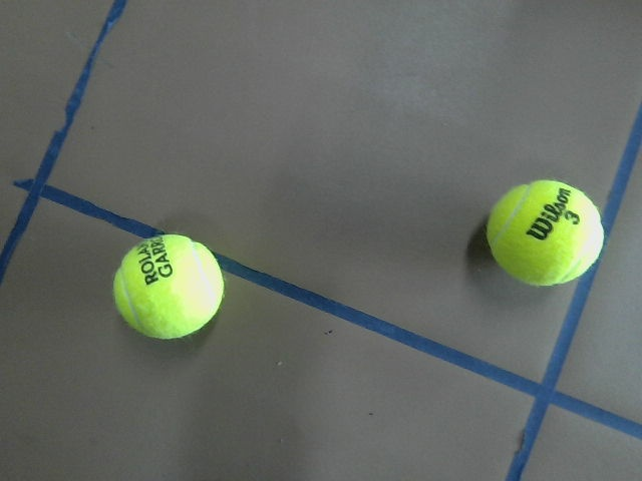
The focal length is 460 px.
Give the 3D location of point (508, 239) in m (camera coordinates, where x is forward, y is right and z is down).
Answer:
(0.293, 0.117, 0.001)

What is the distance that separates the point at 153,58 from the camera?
35.7cm

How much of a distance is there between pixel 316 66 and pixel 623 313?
29.1cm

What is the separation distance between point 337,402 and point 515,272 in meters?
0.15

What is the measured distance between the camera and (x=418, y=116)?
34.9cm

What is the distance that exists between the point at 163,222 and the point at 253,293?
8.6 cm

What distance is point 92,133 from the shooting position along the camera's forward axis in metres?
0.35

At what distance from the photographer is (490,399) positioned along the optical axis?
13.16 inches

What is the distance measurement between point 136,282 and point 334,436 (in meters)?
0.18

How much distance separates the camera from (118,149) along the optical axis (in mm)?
352

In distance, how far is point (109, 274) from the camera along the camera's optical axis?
1.135ft

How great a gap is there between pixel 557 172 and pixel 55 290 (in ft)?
1.26

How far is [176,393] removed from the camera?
1.112 ft

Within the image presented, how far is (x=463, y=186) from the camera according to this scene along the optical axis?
13.58 inches

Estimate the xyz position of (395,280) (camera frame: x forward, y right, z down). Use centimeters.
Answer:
(34.1, 5.4, 3.0)

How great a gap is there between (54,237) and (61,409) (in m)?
0.13

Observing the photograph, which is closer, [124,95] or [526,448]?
[526,448]

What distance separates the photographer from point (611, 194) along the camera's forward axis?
13.48 inches

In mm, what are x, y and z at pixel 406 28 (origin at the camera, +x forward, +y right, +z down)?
(354, 65, -161)
